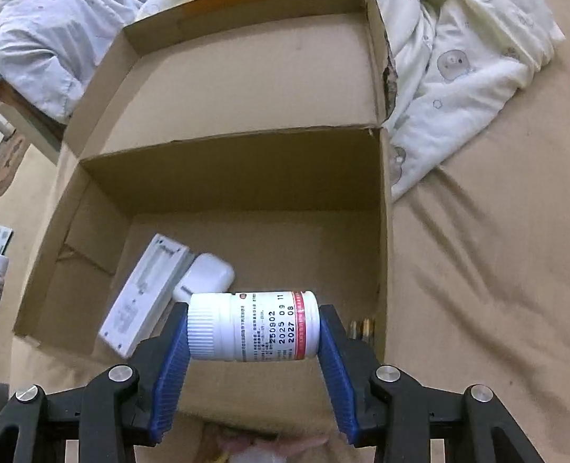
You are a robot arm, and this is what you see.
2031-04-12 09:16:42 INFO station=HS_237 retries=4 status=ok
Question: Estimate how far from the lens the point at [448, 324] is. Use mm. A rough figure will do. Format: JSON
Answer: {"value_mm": 216}

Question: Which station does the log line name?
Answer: The log line names station HS_237.

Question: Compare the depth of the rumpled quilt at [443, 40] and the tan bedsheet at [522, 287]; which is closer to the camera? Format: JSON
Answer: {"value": "tan bedsheet"}

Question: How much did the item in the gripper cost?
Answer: Can't tell from the photo.

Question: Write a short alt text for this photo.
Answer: A gripper holds a white cylindrical container with a printed label over an open box on rumpled fabric.

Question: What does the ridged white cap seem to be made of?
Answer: Plastic, by the look of it.

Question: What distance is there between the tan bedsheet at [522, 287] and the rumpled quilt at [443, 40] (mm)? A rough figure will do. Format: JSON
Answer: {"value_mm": 273}

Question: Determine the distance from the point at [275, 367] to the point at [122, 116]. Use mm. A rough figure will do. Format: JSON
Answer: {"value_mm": 272}

